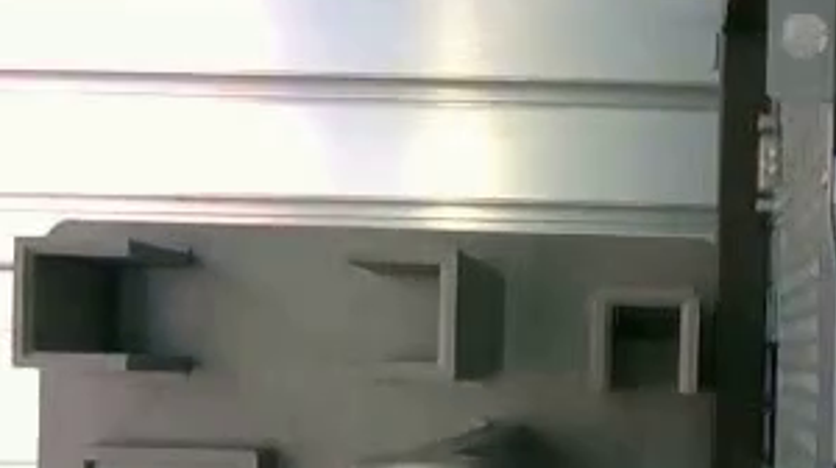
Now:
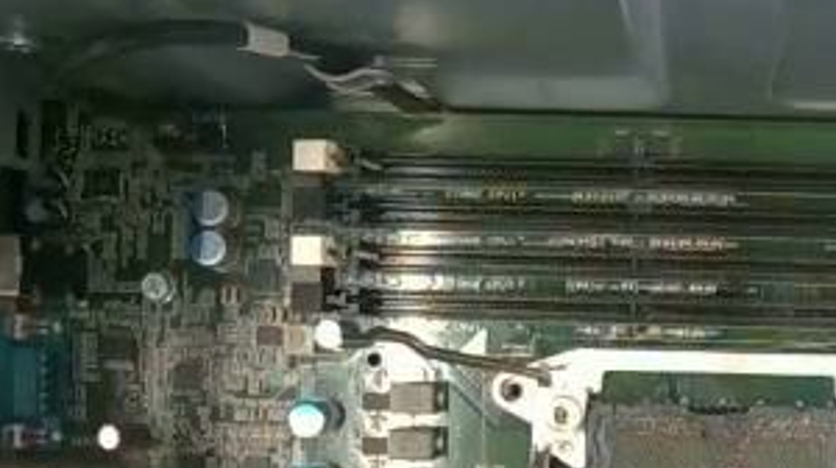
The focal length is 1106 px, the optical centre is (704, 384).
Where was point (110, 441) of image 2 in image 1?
out of view
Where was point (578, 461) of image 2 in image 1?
out of view
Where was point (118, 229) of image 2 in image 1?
out of view
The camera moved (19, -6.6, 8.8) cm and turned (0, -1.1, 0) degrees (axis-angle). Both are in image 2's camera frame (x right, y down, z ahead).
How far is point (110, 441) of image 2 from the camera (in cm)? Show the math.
Match in image 1: out of view, so can't triangulate
Depth by eye ~ 24.3 cm
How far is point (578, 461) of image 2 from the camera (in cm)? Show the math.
Match in image 1: out of view, so can't triangulate
Depth by eye ~ 25.3 cm
